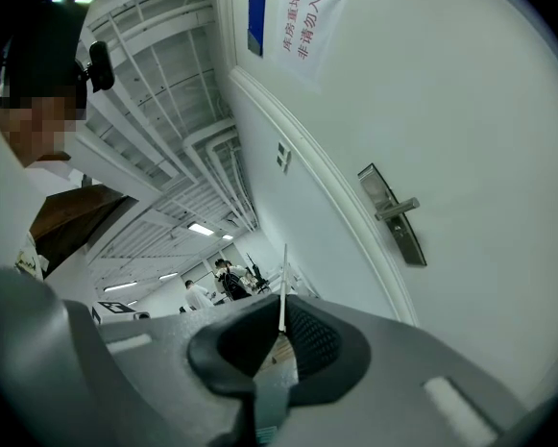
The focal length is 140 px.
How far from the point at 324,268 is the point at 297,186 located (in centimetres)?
78.2

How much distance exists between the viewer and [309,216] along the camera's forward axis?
2.908 ft

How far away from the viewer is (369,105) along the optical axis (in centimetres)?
23.0

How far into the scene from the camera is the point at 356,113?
0.890 ft

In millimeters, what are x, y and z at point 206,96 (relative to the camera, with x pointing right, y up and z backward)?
(-665, 1153, -993)

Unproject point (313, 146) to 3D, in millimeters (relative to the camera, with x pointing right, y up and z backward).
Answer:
(125, 282, -485)

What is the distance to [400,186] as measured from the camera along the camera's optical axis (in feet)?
0.919

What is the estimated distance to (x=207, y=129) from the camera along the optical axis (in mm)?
1052

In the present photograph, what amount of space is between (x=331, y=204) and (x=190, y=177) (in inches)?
62.00

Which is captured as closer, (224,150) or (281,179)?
(281,179)

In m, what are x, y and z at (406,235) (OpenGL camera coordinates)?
(0.353, -0.032, -0.320)

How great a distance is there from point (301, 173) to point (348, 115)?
0.396 metres

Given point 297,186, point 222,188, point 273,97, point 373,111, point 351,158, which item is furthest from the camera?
point 222,188

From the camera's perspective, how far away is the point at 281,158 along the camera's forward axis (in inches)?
30.04

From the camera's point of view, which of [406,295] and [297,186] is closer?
[406,295]

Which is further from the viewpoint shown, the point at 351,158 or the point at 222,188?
the point at 222,188

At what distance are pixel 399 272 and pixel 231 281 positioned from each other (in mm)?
2140

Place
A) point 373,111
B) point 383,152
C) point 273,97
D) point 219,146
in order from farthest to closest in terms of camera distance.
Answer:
point 219,146 > point 273,97 > point 383,152 > point 373,111

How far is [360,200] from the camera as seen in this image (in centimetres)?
43.7

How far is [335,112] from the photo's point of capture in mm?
321

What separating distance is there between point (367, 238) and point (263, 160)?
0.905 meters

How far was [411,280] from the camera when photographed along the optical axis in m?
0.371

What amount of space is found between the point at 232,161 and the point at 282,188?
2.938 feet
